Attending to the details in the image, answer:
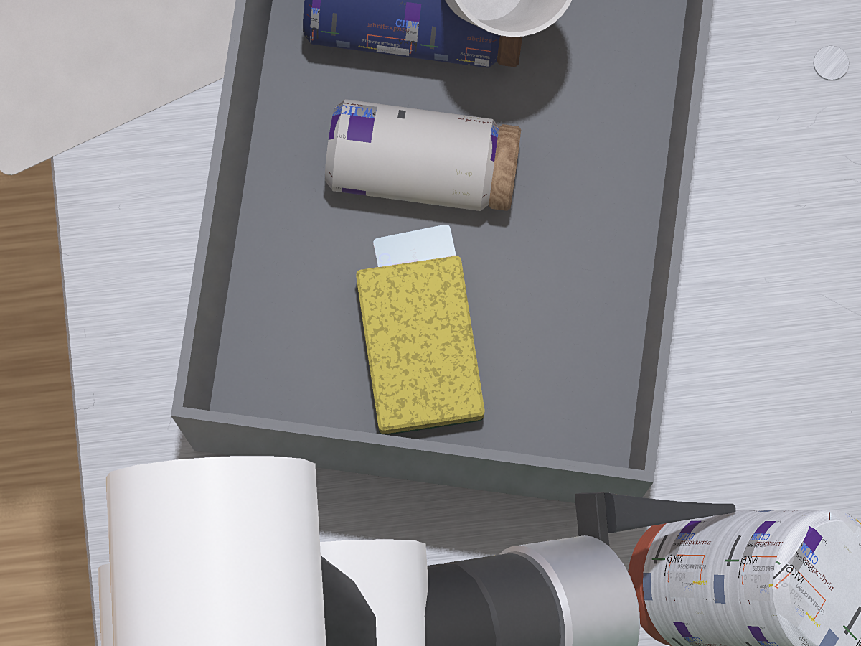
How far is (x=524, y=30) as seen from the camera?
1696 millimetres

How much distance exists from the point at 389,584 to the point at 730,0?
734mm

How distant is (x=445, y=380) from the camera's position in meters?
1.78

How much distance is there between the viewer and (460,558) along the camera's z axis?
5.866ft

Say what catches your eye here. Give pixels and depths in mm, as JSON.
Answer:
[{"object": "sponge", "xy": [420, 345], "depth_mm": 1780}, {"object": "coin", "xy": [831, 62], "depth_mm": 1847}]

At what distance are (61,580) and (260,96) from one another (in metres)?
1.01

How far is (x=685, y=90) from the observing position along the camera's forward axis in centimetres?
173.3

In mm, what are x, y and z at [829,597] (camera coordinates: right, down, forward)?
(207, 142, 1373)

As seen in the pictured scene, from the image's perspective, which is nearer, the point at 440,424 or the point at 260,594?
the point at 260,594

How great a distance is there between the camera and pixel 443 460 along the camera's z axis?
166.3 centimetres

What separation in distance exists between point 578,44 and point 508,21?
110 mm

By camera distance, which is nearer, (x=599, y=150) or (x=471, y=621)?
(x=471, y=621)

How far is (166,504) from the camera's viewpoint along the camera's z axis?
1143 millimetres

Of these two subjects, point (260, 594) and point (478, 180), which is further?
point (478, 180)

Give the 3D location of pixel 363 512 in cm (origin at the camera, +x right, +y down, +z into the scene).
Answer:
(-4.5, 12.8, 179.3)

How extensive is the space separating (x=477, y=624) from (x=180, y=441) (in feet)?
1.80

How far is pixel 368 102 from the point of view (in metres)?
1.84

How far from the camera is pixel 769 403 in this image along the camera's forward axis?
5.928 ft
